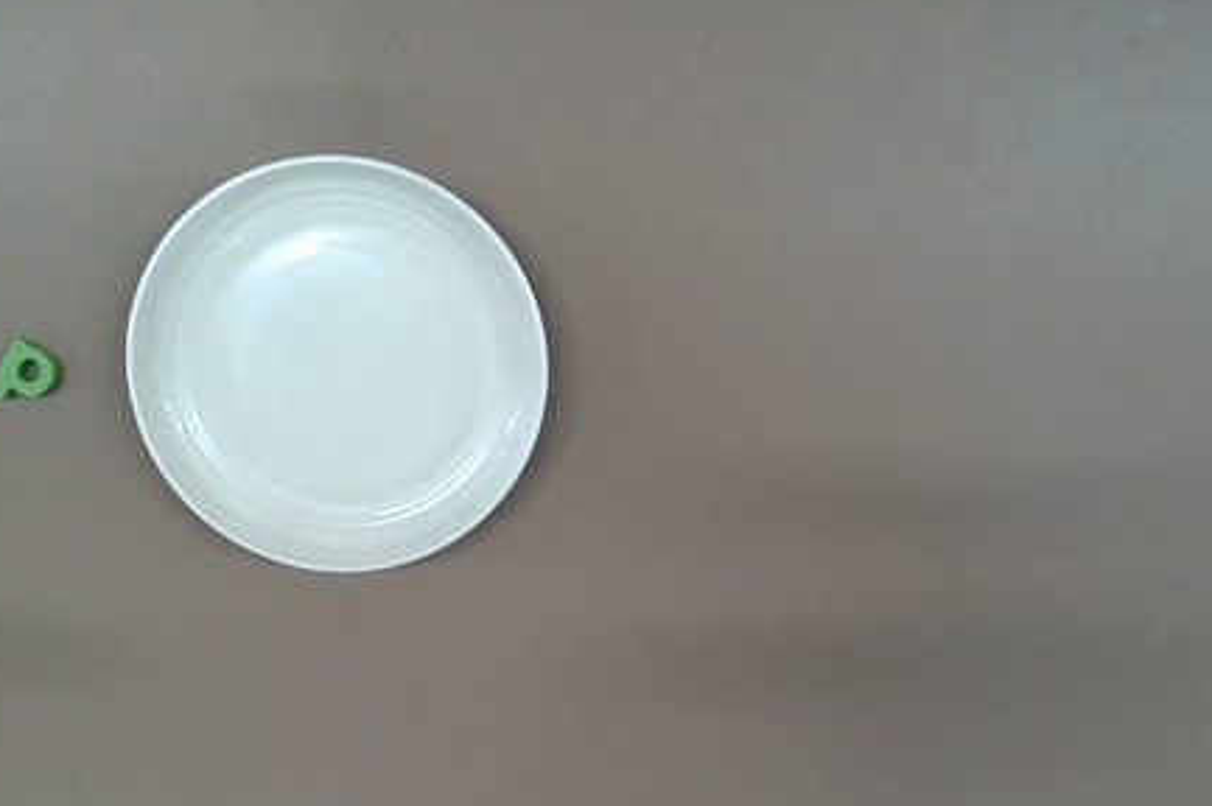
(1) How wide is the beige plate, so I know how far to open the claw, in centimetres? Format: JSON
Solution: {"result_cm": 20.1}
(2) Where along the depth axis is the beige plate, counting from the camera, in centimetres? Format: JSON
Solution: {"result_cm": 53.6}
